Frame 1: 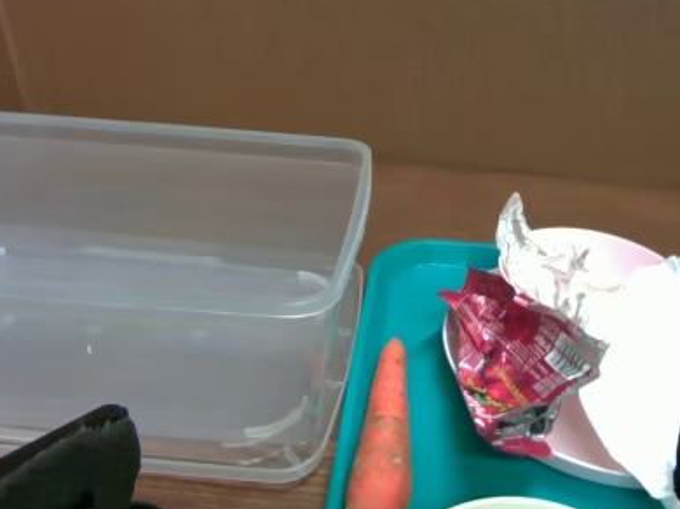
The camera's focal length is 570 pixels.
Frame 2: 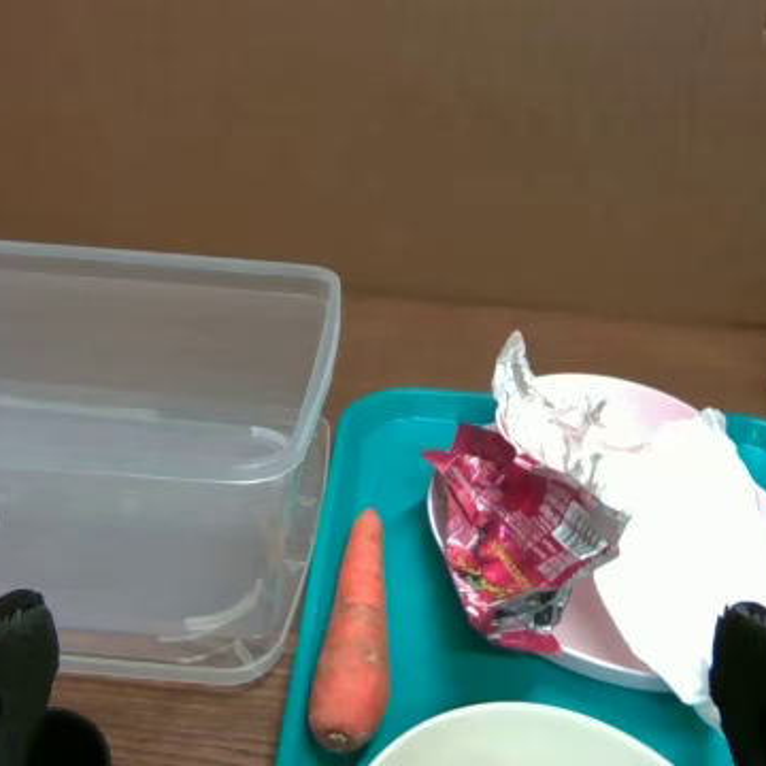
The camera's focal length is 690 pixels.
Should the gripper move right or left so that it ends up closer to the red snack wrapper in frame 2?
Right.
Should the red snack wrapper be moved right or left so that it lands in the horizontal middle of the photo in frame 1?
Left.
